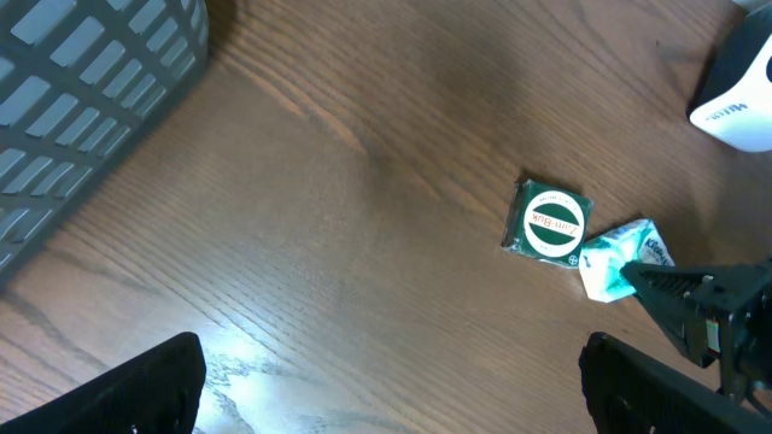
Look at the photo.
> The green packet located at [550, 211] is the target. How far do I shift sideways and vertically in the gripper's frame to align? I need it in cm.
Go 13.7 centimetres right and 6.9 centimetres down.
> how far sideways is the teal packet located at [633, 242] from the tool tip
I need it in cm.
Looks like 21.3 centimetres right.
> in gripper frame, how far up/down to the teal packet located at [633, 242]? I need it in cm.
Move the gripper 9.6 centimetres down.
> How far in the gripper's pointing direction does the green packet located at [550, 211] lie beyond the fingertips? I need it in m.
0.230 metres from the fingertips.
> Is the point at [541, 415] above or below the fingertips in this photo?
In the photo, the point at [541, 415] is below the fingertips.
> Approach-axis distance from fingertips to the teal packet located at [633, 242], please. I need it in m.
That'd be 0.223 metres.
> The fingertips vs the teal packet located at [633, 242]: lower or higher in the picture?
The fingertips are lower in the picture.
